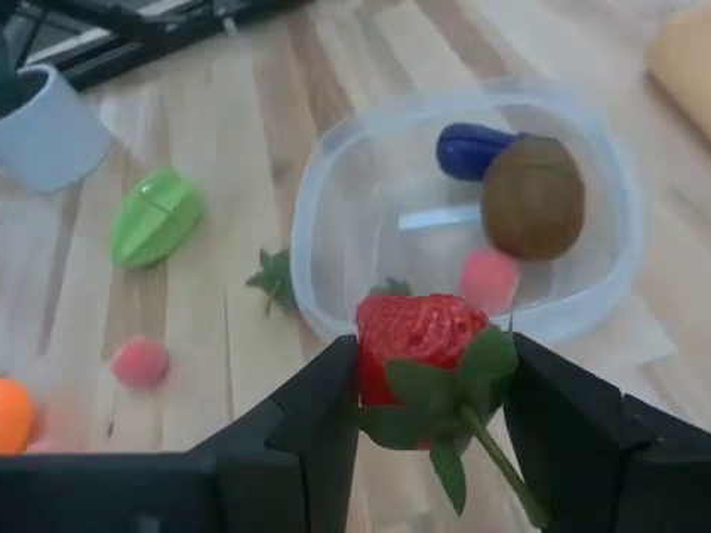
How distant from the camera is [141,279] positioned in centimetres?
35.4

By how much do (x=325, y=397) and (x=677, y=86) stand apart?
0.320 m

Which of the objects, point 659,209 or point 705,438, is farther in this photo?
point 659,209

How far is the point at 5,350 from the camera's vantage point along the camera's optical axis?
35.4cm

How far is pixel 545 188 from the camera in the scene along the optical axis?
0.732 ft

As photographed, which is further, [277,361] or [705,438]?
[277,361]

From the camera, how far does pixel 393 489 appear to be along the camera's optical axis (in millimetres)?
216

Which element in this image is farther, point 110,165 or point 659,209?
point 110,165

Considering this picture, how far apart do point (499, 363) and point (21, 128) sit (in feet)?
1.544

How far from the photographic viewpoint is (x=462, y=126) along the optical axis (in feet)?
0.932

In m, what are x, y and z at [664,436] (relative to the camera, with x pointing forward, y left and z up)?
(0.058, -0.039, -0.022)

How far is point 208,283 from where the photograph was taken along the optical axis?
1.086ft

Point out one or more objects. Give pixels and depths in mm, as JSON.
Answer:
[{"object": "plant", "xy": [45, 136], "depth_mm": 433}, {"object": "strawberry", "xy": [271, 279], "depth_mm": 281}]

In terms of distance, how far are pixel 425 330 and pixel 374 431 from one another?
22 mm

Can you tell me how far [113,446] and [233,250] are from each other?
139 millimetres

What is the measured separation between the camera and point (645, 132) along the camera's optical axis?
290mm

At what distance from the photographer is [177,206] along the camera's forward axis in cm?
34.7

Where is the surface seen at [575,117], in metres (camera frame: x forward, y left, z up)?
(0.257, -0.121, 0.082)
